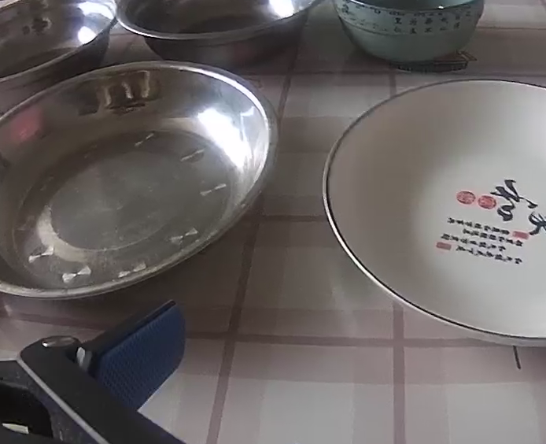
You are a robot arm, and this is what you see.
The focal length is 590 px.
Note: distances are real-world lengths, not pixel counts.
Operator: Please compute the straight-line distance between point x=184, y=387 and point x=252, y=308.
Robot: 4.9 cm
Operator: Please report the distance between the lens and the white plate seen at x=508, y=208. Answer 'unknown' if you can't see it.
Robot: 28.0 cm
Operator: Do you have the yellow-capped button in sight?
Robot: no
